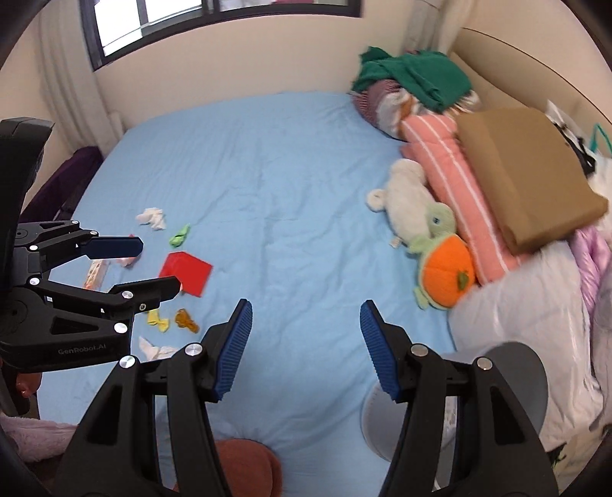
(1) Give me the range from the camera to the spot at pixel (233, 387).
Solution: The camera is 405 mm from the spot at pixel (233, 387).
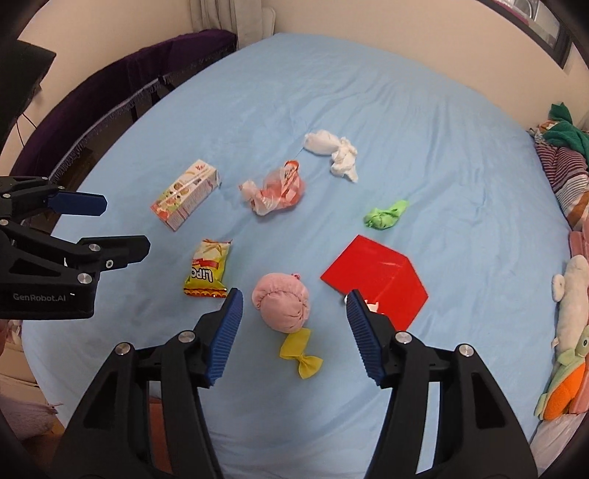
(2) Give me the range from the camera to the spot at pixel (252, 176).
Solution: The camera is 367 mm from the spot at pixel (252, 176).
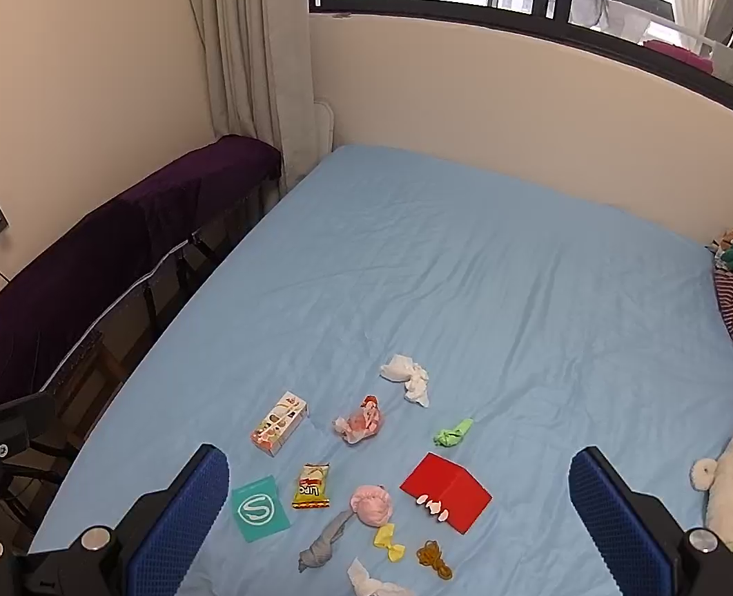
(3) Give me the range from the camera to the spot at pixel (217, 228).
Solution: The camera is 1356 mm from the spot at pixel (217, 228).
